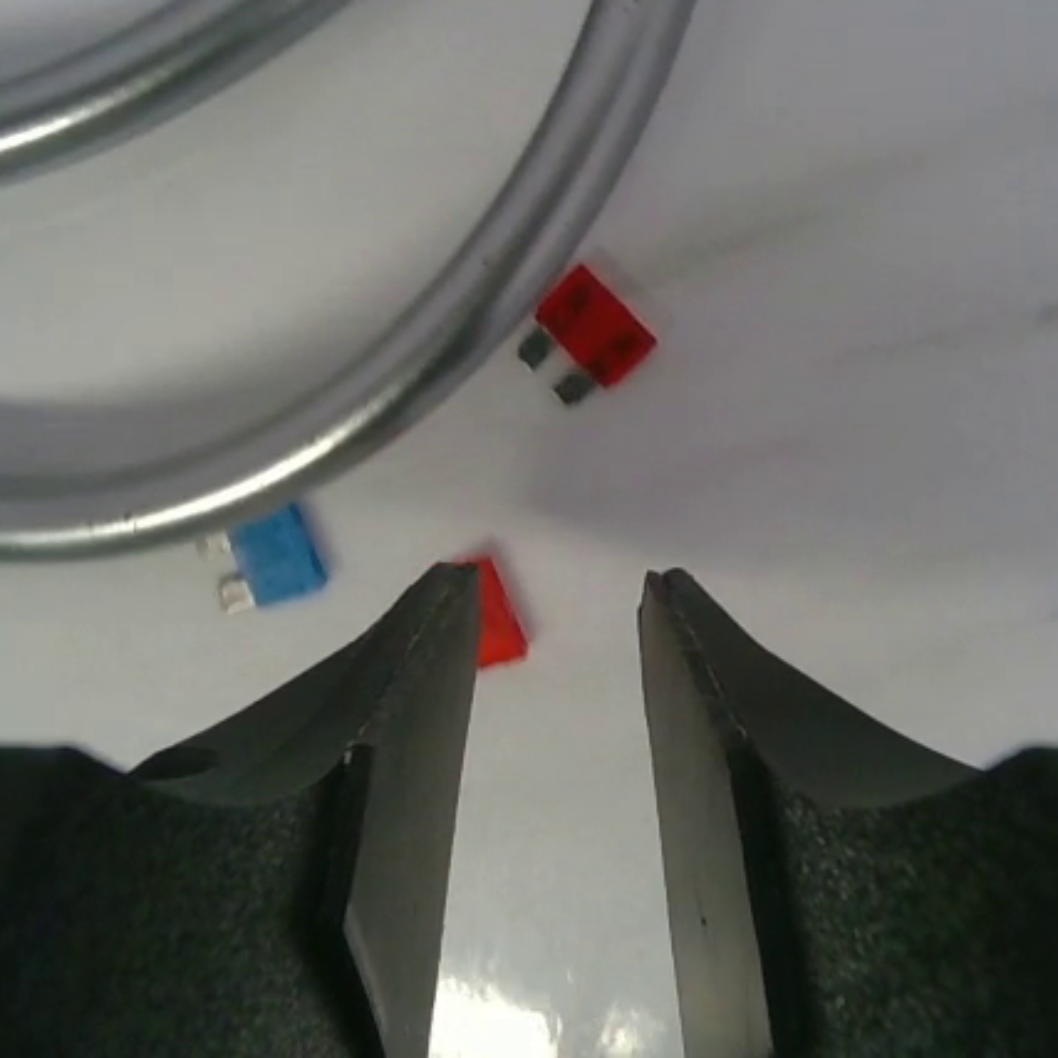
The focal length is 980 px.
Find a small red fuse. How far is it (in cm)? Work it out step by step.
Position in the image: (506, 642)
Edges: (487, 555), (504, 662)
Size in pixels = sqrt((504 - 487)^2 + (662 - 555)^2) = 108 px
Physical size: about 1.9 cm
Distance = focal length * physical size / size in pixels = 980 * 1.9 / 108 = 17.2 cm
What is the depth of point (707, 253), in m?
0.164
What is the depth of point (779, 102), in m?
0.160
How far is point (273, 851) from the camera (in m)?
0.047
